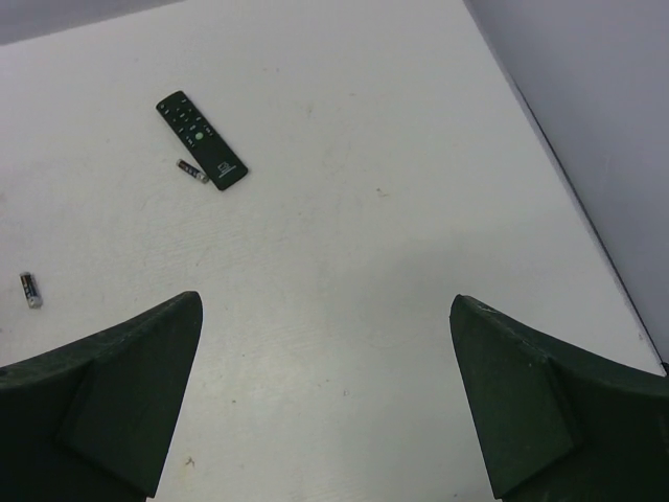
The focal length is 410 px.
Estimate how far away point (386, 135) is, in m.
0.462
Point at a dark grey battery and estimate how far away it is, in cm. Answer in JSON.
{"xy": [33, 298], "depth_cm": 41.7}
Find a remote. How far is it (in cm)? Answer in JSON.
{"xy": [195, 133], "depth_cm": 47.0}
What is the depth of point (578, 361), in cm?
8.4
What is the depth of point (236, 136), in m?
0.480
